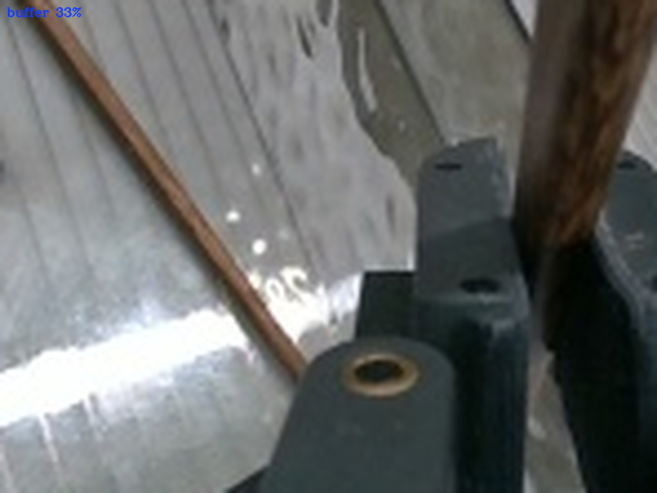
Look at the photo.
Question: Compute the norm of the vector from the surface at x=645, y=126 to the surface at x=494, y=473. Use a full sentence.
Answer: The actual distance between the surface at x=645, y=126 and the surface at x=494, y=473 is close to 0.300 meters.

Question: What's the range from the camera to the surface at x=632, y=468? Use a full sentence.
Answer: In camera coordinates, the surface at x=632, y=468 has a depth of 0.078 meters.

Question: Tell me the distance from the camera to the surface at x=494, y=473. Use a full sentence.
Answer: In camera coordinates, the surface at x=494, y=473 has a depth of 0.079 meters.

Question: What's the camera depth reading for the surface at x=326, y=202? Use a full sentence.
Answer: The estimated depth of the surface at x=326, y=202 from the camera is 0.258 meters.

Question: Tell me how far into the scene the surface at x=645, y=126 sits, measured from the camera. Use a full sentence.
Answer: The surface at x=645, y=126 has a depth from the camera of 0.352 meters.

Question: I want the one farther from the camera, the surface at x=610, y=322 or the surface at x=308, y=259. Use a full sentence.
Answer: When the surface at x=610, y=322 and the surface at x=308, y=259 are compared by camera distance, the farther is the surface at x=308, y=259.

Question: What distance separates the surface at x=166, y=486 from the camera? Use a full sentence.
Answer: From the viewpoint of this photo, the surface at x=166, y=486 is 0.235 meters away.

